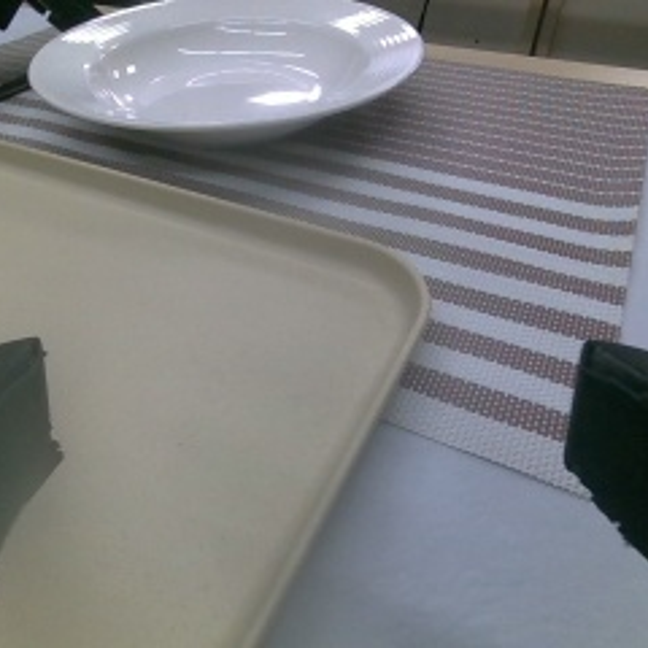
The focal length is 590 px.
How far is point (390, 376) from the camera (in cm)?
17.0
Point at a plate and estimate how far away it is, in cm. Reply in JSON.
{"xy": [222, 63], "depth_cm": 36.9}
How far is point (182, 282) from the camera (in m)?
0.217
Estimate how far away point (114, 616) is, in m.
0.133
